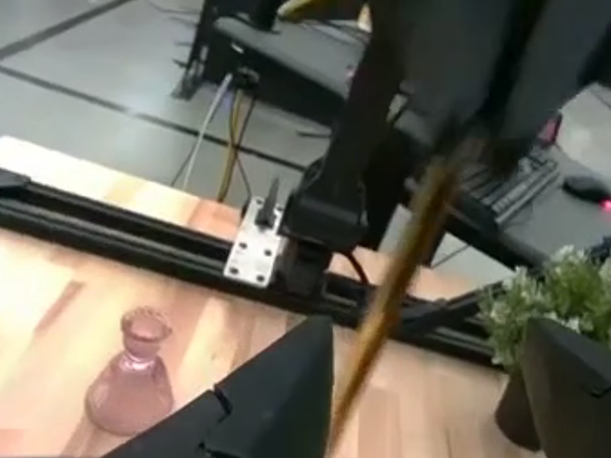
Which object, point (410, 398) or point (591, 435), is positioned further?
point (410, 398)

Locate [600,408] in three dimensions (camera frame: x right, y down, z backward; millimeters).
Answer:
(39, 24, -73)

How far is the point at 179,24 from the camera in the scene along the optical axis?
13.624 ft

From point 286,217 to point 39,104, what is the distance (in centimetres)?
242.7

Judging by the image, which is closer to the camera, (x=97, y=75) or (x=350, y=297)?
(x=350, y=297)

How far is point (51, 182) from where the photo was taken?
739mm

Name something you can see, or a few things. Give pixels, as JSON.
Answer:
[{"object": "gold stem", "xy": [388, 315]}]

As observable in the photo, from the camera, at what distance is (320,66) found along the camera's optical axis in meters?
1.042

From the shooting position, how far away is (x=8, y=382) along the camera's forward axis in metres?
0.500

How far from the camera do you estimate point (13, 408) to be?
1.583 ft

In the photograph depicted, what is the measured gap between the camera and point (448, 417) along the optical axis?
60.2 centimetres

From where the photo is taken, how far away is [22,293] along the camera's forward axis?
22.98 inches

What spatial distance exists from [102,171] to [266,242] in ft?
0.804

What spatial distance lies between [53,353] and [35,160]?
0.325 metres

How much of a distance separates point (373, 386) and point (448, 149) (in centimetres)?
56.0

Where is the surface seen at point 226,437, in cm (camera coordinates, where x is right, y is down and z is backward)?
(-0.8, 2.2, -6.4)

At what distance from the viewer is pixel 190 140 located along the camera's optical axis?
2841 millimetres

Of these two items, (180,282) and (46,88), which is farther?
(46,88)
